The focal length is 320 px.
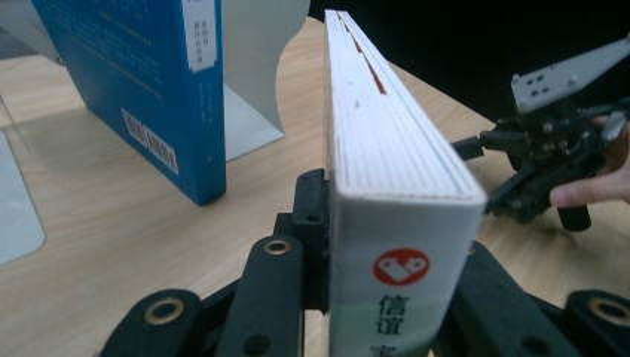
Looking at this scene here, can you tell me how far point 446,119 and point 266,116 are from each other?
0.26 meters

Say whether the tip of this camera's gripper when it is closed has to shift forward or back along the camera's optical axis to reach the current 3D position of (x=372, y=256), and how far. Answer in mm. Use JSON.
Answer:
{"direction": "back", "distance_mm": 62}

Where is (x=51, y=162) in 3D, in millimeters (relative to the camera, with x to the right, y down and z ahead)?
(-217, -13, 262)

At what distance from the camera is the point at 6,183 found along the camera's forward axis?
24.0 cm

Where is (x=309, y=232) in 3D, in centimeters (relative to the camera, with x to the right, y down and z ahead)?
(-0.1, 1.4, 8.1)

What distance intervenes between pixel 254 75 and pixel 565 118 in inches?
11.14

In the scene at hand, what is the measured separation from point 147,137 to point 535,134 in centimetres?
32.0

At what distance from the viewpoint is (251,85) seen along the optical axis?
1.157ft

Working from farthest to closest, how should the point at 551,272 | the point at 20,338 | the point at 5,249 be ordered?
the point at 551,272, the point at 5,249, the point at 20,338

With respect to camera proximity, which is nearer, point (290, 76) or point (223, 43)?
point (223, 43)

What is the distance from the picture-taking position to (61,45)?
26.0cm

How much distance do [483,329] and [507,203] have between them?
259mm

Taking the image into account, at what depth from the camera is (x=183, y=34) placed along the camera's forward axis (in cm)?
16.2

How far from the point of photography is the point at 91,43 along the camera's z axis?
22.5 cm

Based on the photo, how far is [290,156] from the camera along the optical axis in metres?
0.33

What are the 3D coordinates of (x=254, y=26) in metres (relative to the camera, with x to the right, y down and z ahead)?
(-0.059, -0.148, 0.312)

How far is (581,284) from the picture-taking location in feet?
0.95

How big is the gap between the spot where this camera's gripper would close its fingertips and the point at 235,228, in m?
0.17

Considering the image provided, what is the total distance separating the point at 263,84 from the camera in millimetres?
337

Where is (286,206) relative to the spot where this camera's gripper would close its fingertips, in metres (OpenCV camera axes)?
(-0.035, 0.017, 0.169)

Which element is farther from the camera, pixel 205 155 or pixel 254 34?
pixel 254 34

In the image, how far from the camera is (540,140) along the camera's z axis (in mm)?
270

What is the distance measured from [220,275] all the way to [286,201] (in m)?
0.09

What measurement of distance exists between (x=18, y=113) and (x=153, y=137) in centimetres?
15.7

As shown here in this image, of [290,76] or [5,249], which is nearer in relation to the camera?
[5,249]

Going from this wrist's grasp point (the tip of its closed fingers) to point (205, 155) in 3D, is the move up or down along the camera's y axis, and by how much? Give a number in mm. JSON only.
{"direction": "up", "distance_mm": 24}

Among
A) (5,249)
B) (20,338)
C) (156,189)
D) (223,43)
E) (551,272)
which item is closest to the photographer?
(20,338)
